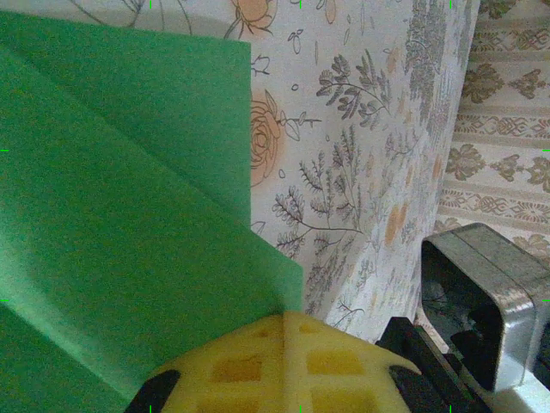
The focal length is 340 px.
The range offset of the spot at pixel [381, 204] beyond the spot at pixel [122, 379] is 18.1cm.
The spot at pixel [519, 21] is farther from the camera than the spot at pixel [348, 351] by 48.6cm.
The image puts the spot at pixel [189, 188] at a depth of 6.5cm.
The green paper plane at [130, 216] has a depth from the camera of 5.9cm.
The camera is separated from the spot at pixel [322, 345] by 7.2cm.
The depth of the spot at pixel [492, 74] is 58.4cm.
